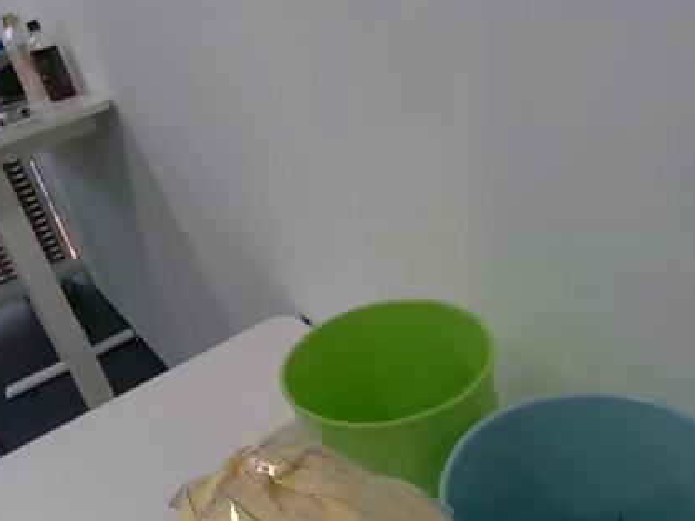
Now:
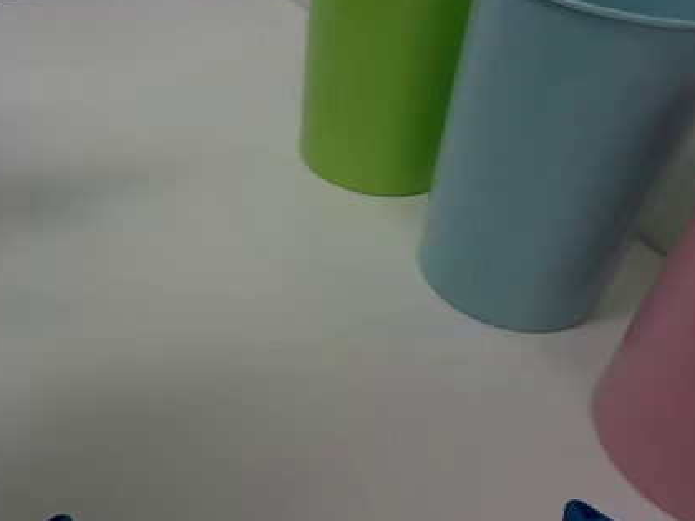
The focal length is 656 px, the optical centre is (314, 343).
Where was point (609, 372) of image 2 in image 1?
out of view
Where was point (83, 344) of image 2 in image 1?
out of view
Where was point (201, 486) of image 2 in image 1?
out of view
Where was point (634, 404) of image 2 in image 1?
out of view
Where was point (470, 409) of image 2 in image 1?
out of view
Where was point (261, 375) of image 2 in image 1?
out of view
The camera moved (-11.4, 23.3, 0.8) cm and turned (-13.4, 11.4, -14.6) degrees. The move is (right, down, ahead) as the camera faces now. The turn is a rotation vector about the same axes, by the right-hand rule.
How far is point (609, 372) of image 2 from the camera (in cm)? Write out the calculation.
In image 1: out of view, so can't triangulate
Estimated depth: about 41.3 cm
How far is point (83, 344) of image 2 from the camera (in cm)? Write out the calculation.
In image 1: out of view, so can't triangulate
Estimated depth: about 42.9 cm
